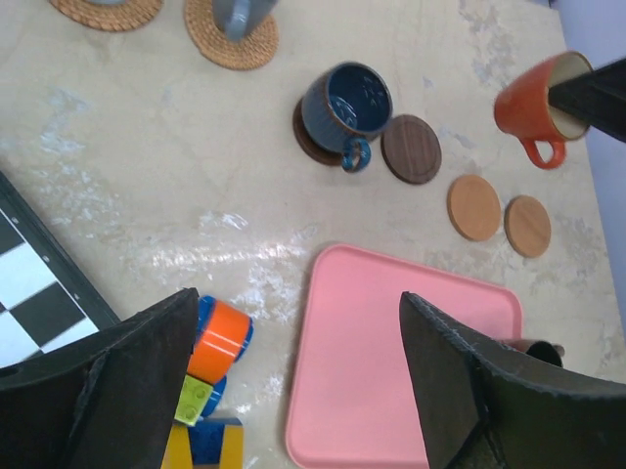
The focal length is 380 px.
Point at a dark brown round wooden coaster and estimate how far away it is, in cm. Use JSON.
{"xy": [409, 144], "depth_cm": 47.1}
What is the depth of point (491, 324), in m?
0.487
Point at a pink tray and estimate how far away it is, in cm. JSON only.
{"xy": [353, 419], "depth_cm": 39.0}
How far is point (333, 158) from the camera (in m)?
0.419
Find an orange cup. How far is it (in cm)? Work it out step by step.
Pixel: (218, 347)
Endpoints: (203, 380), (235, 310)
Size in the image = √((235 - 203)² + (380 - 310)²) = 77 px
Physical size ≈ 5.9 cm
Distance from the camera = focal length · physical size / size in the image = 380 · 5.9 / 77 = 29.1 cm
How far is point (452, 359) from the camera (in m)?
0.091
